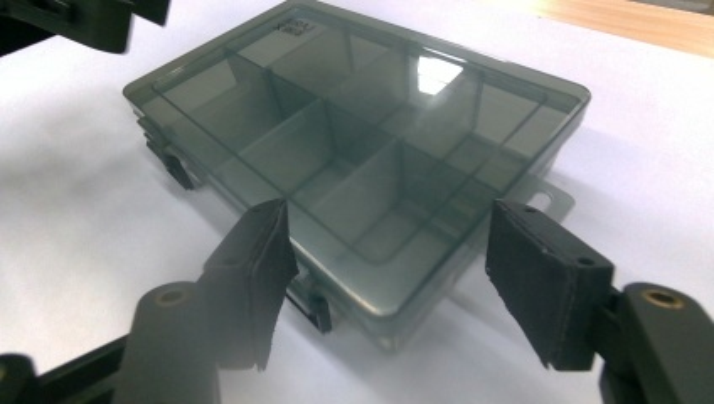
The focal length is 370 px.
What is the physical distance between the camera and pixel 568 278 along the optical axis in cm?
6.6

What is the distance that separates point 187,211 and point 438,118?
14.0 cm

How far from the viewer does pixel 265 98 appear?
19.1 cm

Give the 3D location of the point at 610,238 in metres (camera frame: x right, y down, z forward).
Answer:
(0.109, 0.016, 0.156)

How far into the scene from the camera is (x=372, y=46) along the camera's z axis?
7.95 inches

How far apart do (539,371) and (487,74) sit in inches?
5.02

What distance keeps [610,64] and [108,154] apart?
0.328m

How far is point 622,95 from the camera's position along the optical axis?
0.209 m

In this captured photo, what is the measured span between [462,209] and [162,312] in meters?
0.092

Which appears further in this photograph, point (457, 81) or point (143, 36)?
point (143, 36)

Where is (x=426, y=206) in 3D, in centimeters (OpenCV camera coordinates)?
(2.4, 0.2, 12.4)

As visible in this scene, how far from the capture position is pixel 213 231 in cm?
18.8

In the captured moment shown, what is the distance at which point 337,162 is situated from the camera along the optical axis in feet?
0.654

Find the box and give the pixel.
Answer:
(362, 152)

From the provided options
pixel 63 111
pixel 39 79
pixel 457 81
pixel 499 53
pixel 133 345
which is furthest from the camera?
pixel 39 79

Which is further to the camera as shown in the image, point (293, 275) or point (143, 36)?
point (143, 36)

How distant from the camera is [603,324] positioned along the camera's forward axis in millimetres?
64

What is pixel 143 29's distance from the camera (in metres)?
0.358
